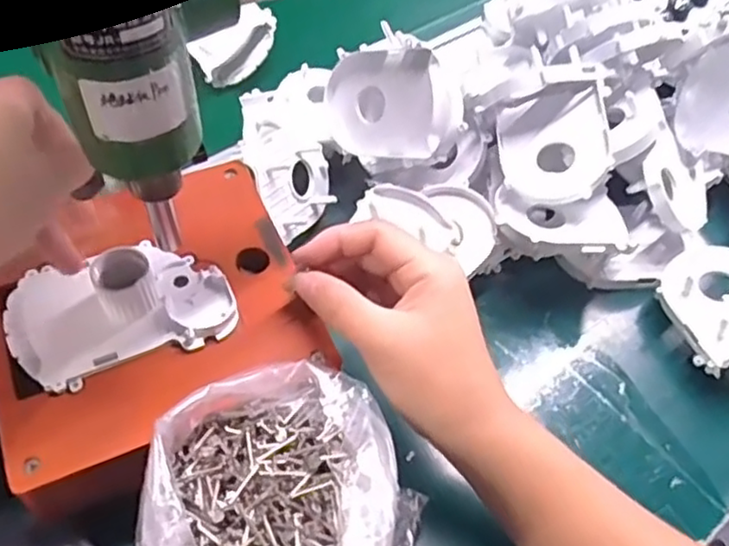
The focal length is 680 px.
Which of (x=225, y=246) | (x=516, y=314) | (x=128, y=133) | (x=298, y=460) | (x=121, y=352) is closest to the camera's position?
(x=128, y=133)

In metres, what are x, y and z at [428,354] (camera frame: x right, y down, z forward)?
(0.027, 0.035, 0.288)

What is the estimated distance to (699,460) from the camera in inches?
14.80

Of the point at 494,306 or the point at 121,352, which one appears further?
the point at 494,306

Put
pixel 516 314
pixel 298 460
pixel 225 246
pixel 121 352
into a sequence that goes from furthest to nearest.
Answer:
pixel 516 314 → pixel 225 246 → pixel 121 352 → pixel 298 460

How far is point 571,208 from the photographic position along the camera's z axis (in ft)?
1.360

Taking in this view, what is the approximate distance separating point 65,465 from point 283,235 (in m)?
0.187

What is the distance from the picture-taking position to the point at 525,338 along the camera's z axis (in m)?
0.417

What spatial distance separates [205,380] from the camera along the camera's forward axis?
0.318 m

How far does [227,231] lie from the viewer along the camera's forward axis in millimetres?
366

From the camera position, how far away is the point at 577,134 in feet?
1.371

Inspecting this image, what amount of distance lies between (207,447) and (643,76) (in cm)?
35.5

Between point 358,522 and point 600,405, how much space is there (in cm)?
19.9

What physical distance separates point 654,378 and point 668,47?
20.9 centimetres

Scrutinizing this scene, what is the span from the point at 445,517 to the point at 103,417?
0.181 metres

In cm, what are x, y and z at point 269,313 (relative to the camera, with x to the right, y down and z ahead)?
(-4.7, 2.0, 33.5)

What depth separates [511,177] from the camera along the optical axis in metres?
0.417

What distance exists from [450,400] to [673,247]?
234 mm

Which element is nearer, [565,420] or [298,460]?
[298,460]

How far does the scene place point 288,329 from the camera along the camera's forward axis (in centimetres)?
33.1

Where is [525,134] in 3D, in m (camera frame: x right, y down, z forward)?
(0.101, -0.087, 0.423)

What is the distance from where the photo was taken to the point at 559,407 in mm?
391

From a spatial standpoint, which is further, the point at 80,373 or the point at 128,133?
the point at 80,373
